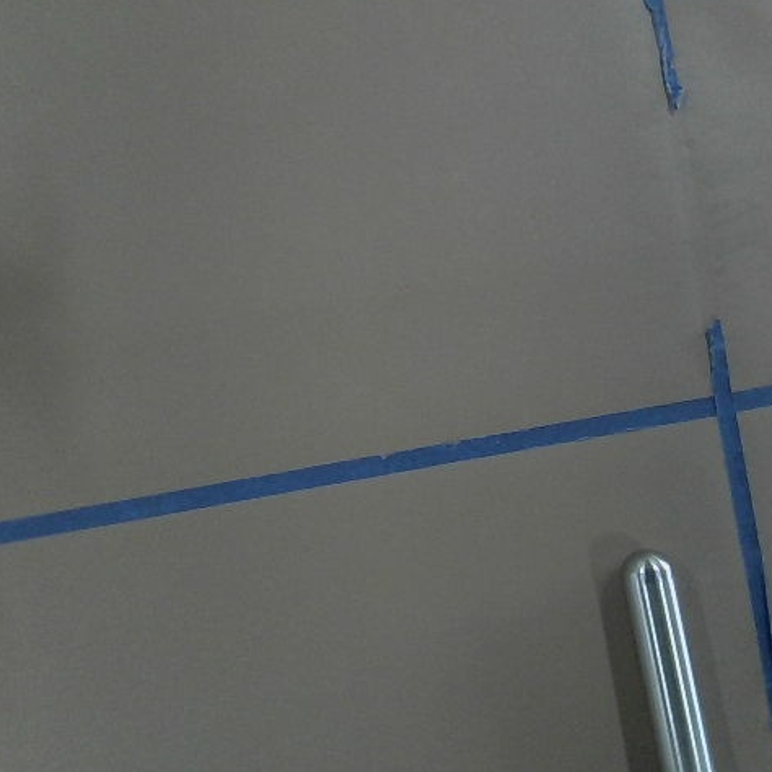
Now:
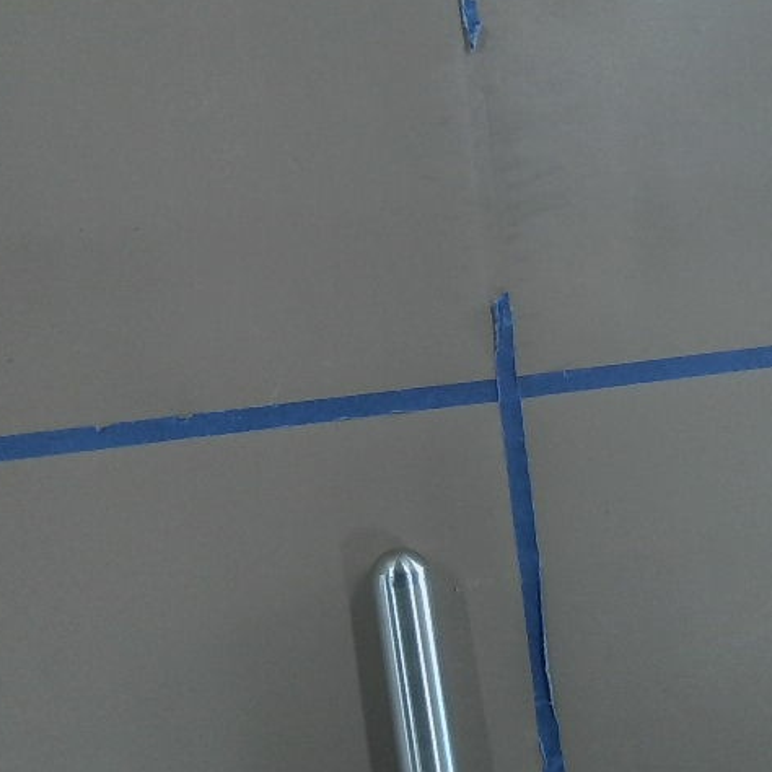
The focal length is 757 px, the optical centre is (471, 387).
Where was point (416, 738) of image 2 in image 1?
[669, 717]
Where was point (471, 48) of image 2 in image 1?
[675, 109]
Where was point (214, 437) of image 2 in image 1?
[478, 459]
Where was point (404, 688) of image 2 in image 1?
[659, 672]
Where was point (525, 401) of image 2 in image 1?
[740, 414]
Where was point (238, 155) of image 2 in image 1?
[484, 217]
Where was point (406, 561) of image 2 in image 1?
[654, 560]
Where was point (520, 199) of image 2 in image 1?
[724, 237]
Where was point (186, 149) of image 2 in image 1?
[441, 215]
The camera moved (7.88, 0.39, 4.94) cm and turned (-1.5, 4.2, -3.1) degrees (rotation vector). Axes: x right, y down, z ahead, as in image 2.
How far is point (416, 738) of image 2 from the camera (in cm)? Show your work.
Match in image 1: (669, 717)
Lens distortion: small
With the camera's turn undone = (669, 717) rotated by (1.5, -4.2, 3.1) degrees = (592, 697)
Parallax in x = 592 - 416 = 176 px
Pixels from centre = 592 - 471 = 121 px
Depth = (focal length * move right - pixels from centre * move ahead) / parallax = (757 * 7.88 - 121 * 4.94) / 176 = (5965.16 - 597.74) / 176 = 5367.42 / 176 = 30.5 cm
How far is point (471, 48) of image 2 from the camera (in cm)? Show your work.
Match in image 1: (675, 109)
Lens distortion: small
With the camera's turn undone = (675, 109) rotated by (1.5, -4.2, 3.1) degrees = (633, 101)
Parallax in x = 633 - 471 = 162 px
Pixels from centre = 633 - 471 = 162 px
Depth = (focal length * move right - pixels from centre * move ahead) / parallax = (757 * 7.88 - 162 * 4.94) / 162 = (5965.16 - 800.28) / 162 = 5164.88 / 162 = 31.9 cm
